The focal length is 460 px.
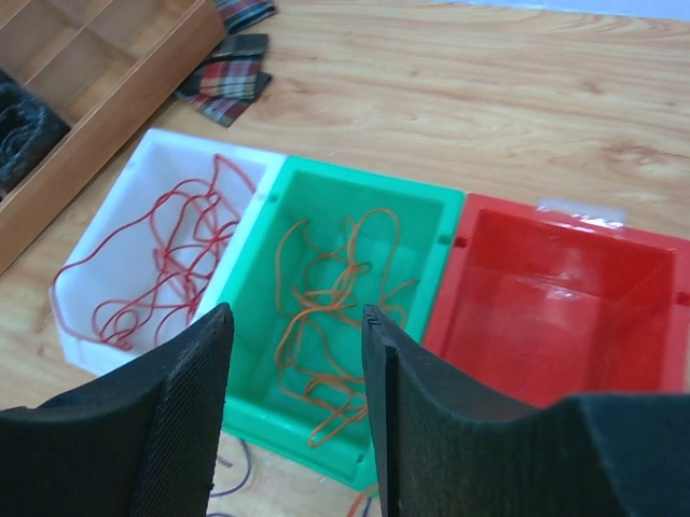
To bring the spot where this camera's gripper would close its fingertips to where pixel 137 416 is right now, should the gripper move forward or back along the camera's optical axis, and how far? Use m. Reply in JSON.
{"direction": "back", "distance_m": 0.081}

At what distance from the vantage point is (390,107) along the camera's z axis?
42.1cm

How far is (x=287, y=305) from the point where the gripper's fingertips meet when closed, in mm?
190

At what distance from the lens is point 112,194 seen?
1.065 ft

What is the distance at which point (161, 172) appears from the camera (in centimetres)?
34.7

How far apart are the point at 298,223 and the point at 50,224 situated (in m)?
0.271

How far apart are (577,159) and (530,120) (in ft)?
0.169

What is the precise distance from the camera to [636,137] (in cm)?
37.1

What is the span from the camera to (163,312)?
35.9 centimetres

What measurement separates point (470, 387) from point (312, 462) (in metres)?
0.215

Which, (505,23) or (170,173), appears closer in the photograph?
(170,173)

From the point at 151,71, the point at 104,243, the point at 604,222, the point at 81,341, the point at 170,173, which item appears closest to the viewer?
the point at 604,222

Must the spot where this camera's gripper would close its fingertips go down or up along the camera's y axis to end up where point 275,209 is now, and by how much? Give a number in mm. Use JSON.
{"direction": "up", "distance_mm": 50}

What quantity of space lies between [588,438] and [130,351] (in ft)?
1.203

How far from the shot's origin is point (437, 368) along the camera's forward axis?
94 mm

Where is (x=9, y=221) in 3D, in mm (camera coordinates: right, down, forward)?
(-292, -32, 382)

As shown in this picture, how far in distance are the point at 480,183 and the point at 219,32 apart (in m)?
0.297

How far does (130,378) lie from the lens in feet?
0.274

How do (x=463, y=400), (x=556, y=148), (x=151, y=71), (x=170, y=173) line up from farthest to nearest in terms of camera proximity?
1. (x=151, y=71)
2. (x=556, y=148)
3. (x=170, y=173)
4. (x=463, y=400)

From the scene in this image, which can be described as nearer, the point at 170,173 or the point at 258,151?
the point at 258,151

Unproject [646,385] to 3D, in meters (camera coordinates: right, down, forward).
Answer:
(0.151, 0.064, 0.242)

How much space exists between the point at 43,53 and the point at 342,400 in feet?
1.594

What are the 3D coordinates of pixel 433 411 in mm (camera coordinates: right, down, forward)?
(12, 21, 65)

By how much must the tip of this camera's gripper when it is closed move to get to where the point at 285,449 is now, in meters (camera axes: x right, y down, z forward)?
(-0.021, 0.096, 0.127)

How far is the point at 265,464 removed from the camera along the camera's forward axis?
30.8cm

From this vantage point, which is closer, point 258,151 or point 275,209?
point 275,209

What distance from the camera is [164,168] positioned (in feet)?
1.144
